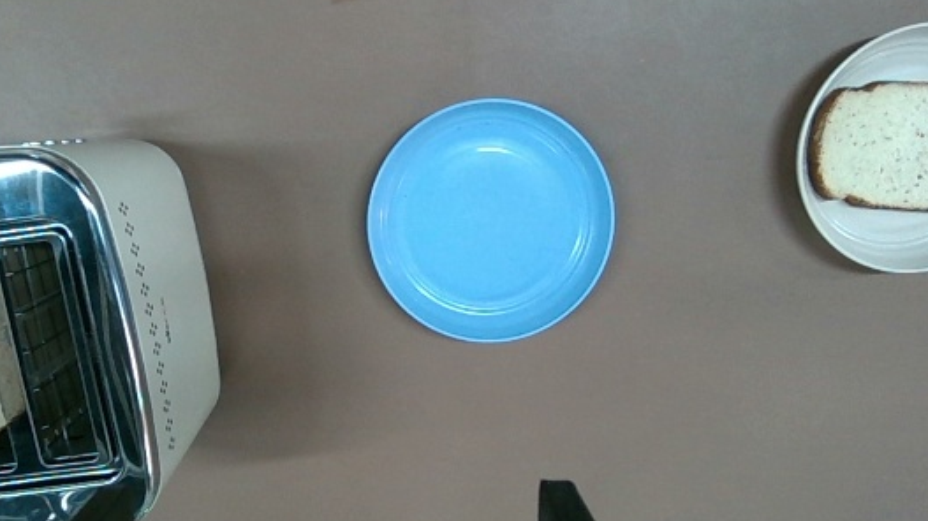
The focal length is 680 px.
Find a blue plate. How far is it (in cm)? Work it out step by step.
Pixel: (490, 213)
Endpoints: (368, 220), (613, 220)
Size in the image = 613 - 368 = 245 px
Real size ~ 19.9 cm
Distance = focal length * real size / size in the image = 680 * 19.9 / 245 = 55.2 cm
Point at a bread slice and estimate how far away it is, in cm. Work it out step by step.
Pixel: (874, 152)
Endpoints: (874, 83), (874, 206)
Size in the image = 206 - 83 = 123 px
Real size ~ 9.9 cm
Distance = focal length * real size / size in the image = 680 * 9.9 / 123 = 54.7 cm
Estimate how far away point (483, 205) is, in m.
0.563
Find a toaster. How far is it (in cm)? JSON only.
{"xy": [74, 229], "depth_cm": 39.2}
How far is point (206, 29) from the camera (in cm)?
54.8
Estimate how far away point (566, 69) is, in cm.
55.3
